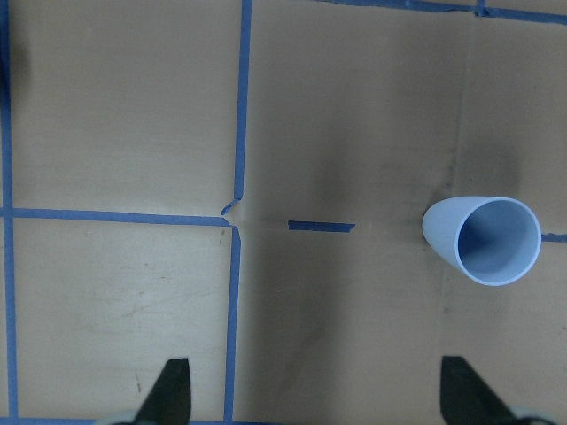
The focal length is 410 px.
Relative to the camera, the spot at 233,81 sits at a depth of 42.7 cm.
In this image, the depth of the spot at 128,176 is roughly 43.4 cm.
Along the camera's viewing axis, the spot at 87,223 is 43.8 cm out.
The estimated distance from the spot at 296,301 to the spot at 233,81 is 25.0 cm.
From the lens, the spot at 296,301 is about 46.3 cm away.
In camera coordinates, the spot at 55,267 has a depth of 44.2 cm.
The photo places the spot at 151,273 at a depth of 44.9 cm.
